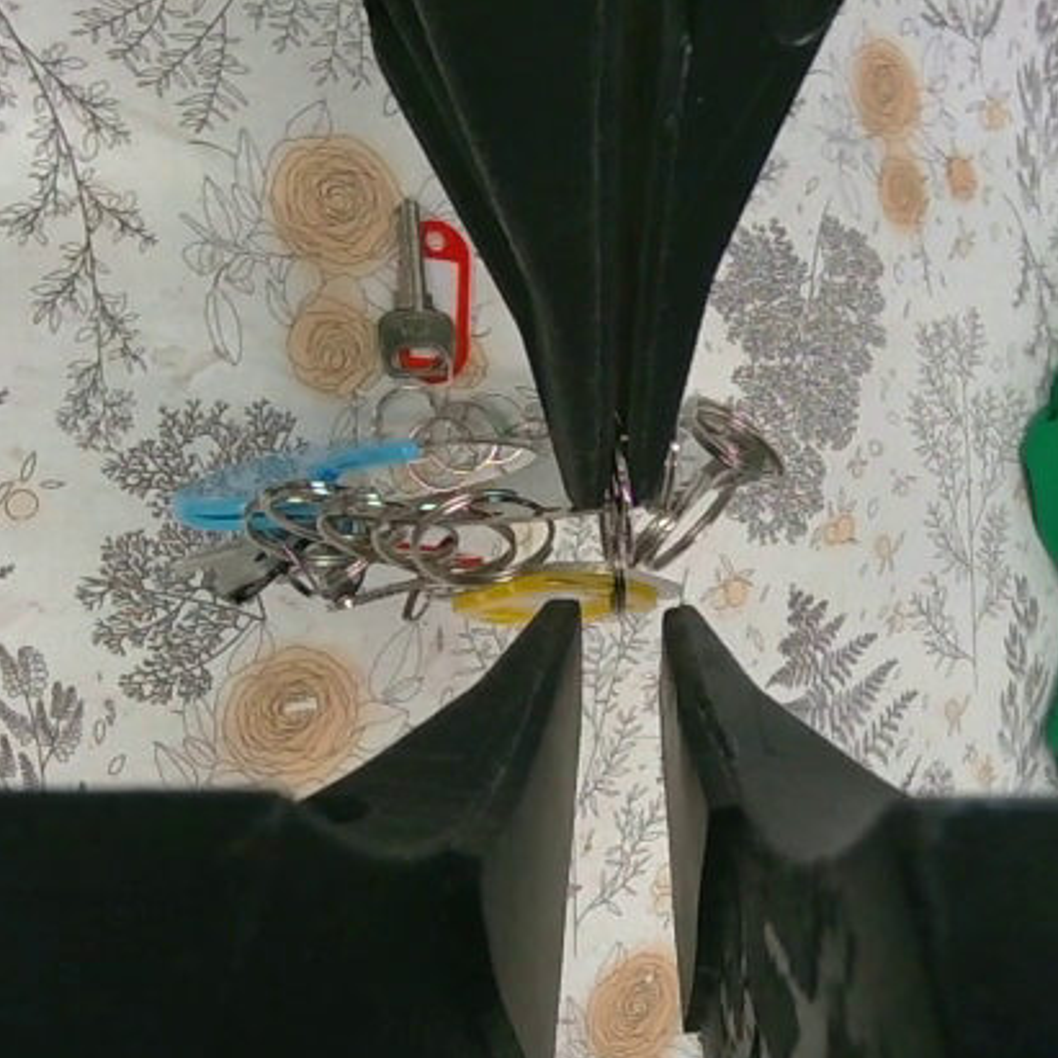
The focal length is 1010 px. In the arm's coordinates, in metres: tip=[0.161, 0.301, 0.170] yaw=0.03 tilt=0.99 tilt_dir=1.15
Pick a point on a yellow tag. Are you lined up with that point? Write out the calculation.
Yellow tag: pixel (508, 603)
Where the gripper would land, going straight down: (312, 556)
Error right in the image: about -0.007 m, ignoring height (the point only appears right of the landing spot because of the viewpoint)
Error up in the image: about 0.001 m
Image right, in the arm's axes = (cos(yaw), sin(yaw)) = (cos(0.03), sin(0.03)) = (1.000, 0.030)
Image up, in the arm's axes = (-sin(yaw), cos(yaw)) = (-0.030, 1.000)
Move = error right * image right + error up * image up = -0.007 * (1.000, 0.030) + 0.001 * (-0.030, 1.000) = (-0.007, 0.001) m
Target = tip + move = (0.161, 0.301) + (-0.007, 0.001) = (0.154, 0.302) m
Length of the move = sqrt((-0.007)^2 + 0.001^2) = 0.007 m
Lined up (within 0.02 m)? 0.007 < 0.02, so yes
